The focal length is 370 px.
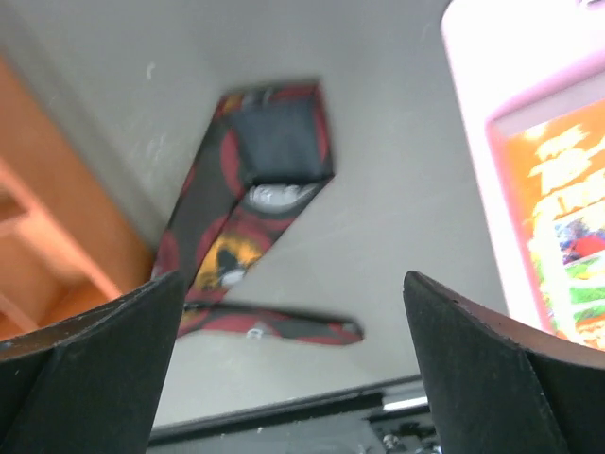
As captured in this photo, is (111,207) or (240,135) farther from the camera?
(111,207)

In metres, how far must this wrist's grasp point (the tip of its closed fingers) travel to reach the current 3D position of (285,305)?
0.162

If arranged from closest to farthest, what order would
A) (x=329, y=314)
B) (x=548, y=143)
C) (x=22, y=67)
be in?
(x=548, y=143), (x=22, y=67), (x=329, y=314)

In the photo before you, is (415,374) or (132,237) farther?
(415,374)

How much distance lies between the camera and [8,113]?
0.202 metres

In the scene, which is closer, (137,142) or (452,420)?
(452,420)

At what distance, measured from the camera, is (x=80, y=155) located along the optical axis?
0.237 m

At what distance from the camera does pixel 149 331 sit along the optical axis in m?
0.113

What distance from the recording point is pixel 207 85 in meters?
0.207

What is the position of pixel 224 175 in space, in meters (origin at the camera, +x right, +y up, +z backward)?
(-0.050, 0.035, -0.236)

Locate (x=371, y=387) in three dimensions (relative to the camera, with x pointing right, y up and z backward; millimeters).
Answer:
(69, -156, -367)

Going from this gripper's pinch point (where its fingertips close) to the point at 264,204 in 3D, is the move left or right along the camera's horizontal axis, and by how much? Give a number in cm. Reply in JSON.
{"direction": "left", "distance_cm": 2.2}

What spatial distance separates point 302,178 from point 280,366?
206 mm

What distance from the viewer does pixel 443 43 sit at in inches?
7.33

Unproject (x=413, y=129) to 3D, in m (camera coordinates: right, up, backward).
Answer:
(0.064, 0.058, -0.213)

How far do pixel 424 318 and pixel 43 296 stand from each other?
291 mm

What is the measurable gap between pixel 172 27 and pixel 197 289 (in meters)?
0.184

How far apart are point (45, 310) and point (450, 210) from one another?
307 mm

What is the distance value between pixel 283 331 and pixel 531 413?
0.866ft

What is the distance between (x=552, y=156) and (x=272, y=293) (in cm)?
20.8

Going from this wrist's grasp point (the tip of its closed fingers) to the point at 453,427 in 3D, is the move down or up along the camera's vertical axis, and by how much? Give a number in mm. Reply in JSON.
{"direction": "down", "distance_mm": 35}

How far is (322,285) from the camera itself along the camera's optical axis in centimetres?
28.9

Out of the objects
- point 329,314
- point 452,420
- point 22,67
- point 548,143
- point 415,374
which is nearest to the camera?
point 452,420

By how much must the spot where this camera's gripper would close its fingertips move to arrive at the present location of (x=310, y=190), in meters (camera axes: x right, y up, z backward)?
(0.009, 0.045, -0.088)

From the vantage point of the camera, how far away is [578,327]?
25.7cm

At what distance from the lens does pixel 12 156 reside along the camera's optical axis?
19.9cm

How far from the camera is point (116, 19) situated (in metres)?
0.191
